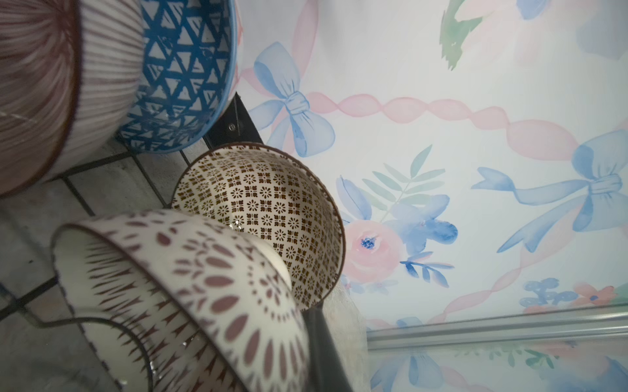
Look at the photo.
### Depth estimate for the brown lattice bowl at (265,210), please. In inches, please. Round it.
It's 7 inches away.

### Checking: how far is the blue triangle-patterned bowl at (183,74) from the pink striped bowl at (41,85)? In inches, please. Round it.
About 3 inches.

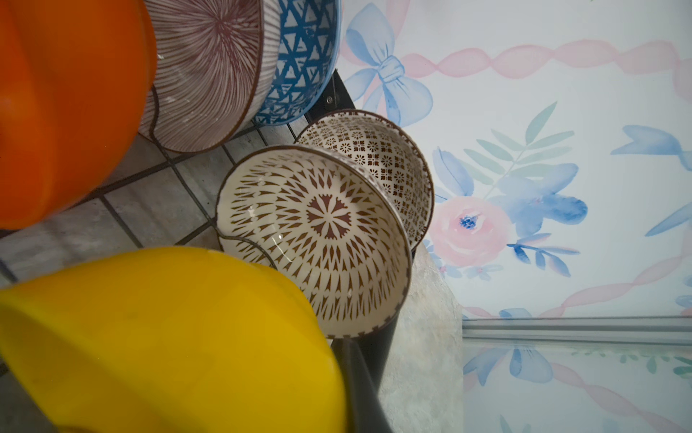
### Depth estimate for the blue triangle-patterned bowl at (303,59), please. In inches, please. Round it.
It's 6 inches away.

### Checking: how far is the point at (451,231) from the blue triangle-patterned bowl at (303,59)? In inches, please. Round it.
About 15 inches.

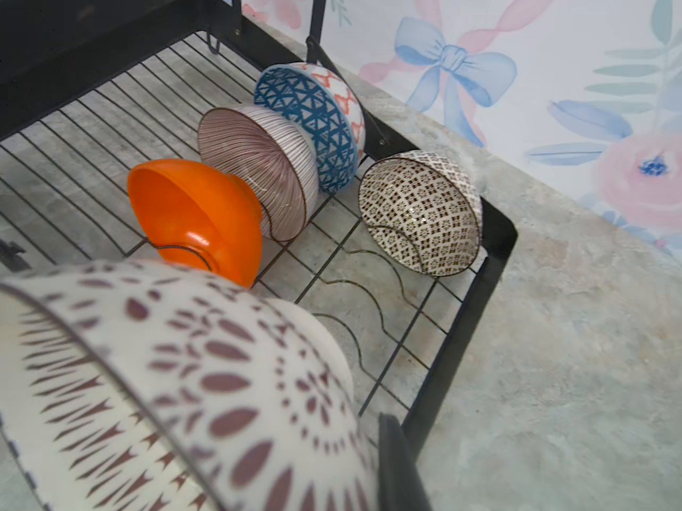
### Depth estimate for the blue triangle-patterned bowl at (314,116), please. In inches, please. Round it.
It's 11 inches away.

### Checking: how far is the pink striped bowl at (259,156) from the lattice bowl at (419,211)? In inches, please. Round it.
About 6 inches.

